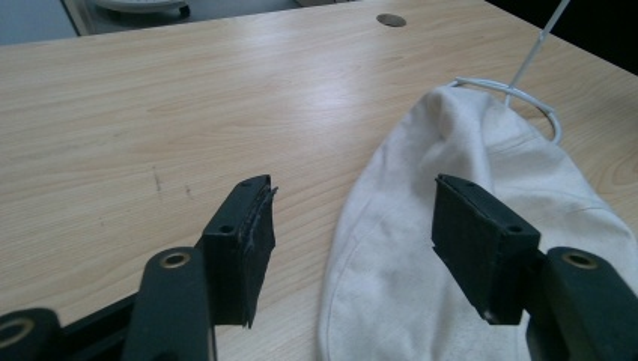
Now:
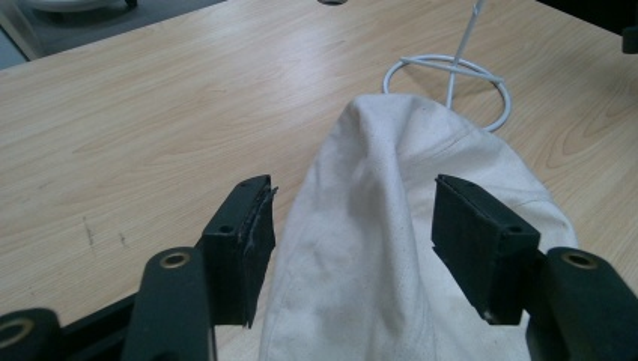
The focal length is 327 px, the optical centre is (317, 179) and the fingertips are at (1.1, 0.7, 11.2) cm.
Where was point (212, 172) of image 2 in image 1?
[276, 147]
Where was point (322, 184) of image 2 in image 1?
[388, 166]
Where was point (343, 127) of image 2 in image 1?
[415, 116]
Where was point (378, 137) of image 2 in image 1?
[464, 117]
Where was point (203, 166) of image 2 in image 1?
[268, 140]
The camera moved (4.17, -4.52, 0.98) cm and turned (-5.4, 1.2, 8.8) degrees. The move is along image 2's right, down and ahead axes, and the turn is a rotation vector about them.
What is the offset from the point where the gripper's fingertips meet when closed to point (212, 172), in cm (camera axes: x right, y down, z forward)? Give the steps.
Same point in image 1: (276, 147)
Lens distortion: small
Corrected for the turn = (276, 147) rotated by (5.4, -1.2, -8.8) degrees = (262, 123)
Shift in x = 262 - 212 = 50 px
Pixels from centre = 262 - 317 = -55 px
Depth = (focal length × move right - pixels from centre × move ahead) / shift = (327 × 4.17 - (-55) × 0.98) / 50 = (1363.59 - (-53.9)) / 50 = 1417.49 / 50 = 28.3 cm
Right of the camera = (x - centre x) × depth / focal length = (212 - 317) × 28.3 / 327 = -9.1 cm
Down from the camera = (y - centre y) × depth / focal length = (172 - 179) × 28.3 / 327 = -0.6 cm
From the fingertips = (right, down, depth) - fingertips = (-9.1, -0.6, 28.3) - (1.1, 0.7, 11.2) = (-10.2, -1.3, 17.1) cm
Would closing now pinch that exact spot? no
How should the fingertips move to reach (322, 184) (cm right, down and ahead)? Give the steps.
Same point in image 1: (388, 166)
Lens distortion: small
Corrected for the turn = (388, 166) rotated by (5.4, -1.2, -8.8) degrees = (376, 125)
Shift in y = 125 - 184 = -59 px
Pixels from centre = 125 - 179 = -54 px
Depth = (focal length × move down - pixels from centre × move ahead) / shift = (327 × (-4.52) - (-54) × 0.98) / (-59) = (-1478.04 - (-52.92)) / (-59) = -1425.12 / (-59) = 24.2 cm
Right of the camera = (x - centre x) × depth / focal length = (322 - 317) × 24.2 / 327 = 0.4 cm
Down from the camera = (y - centre y) × depth / focal length = (184 - 179) × 24.2 / 327 = 0.4 cm
From the fingertips = (right, down, depth) - fingertips = (0.4, 0.4, 24.2) - (1.1, 0.7, 11.2) = (-0.7, -0.3, 13.0) cm
Would closing now pinch that exact spot? no
